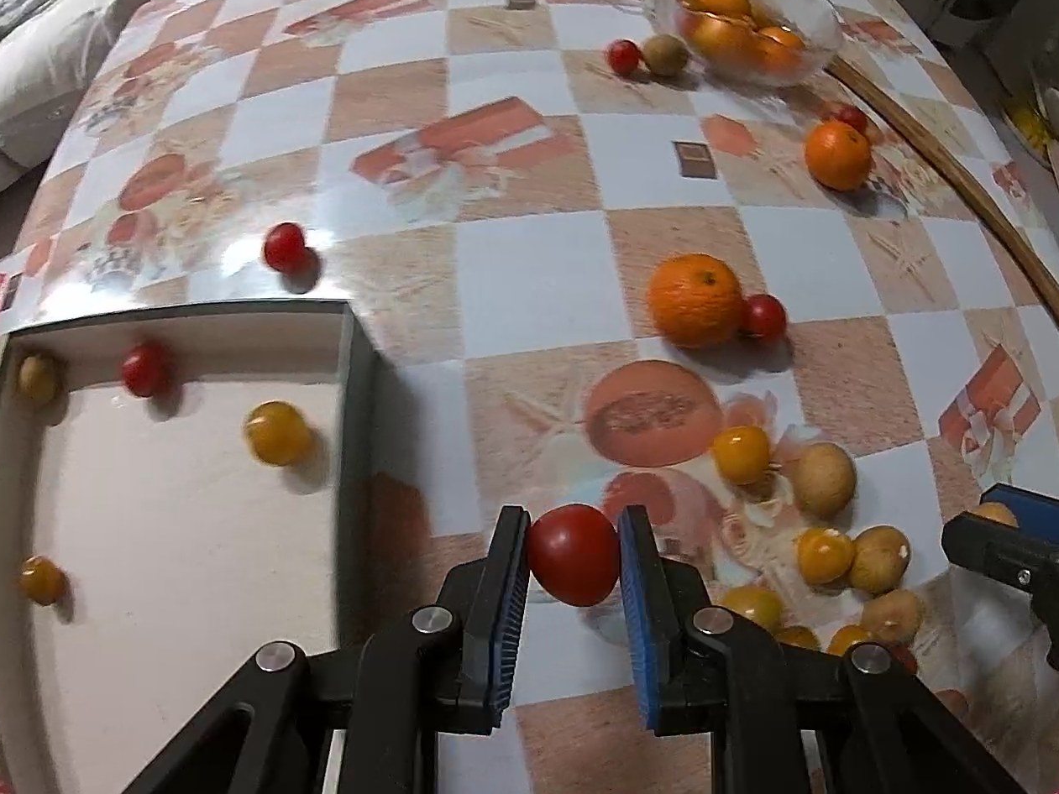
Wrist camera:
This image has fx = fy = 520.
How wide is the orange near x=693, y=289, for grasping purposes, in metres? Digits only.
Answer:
0.03
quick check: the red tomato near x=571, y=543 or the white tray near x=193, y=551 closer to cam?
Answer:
red tomato
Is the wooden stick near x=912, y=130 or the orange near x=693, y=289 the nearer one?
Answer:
orange
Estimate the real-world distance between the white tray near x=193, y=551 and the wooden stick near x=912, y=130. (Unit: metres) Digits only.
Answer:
0.45
